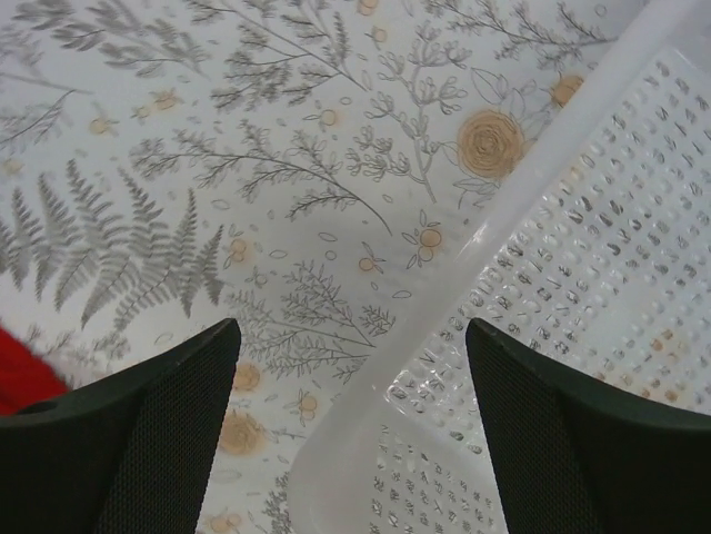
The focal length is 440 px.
the surface at <149, 263> z distance from camera - 10.4 inches
farther object (the surface at <93, 403> | the surface at <164, 326>) - the surface at <164, 326>
Euclidean the surface at <93, 403>–the surface at <164, 326> - 8.2 inches
the surface at <348, 424> depth - 11.2 inches
the surface at <287, 289> camera distance - 10.6 inches
viewer distance to the surface at <281, 332> - 10.8 inches
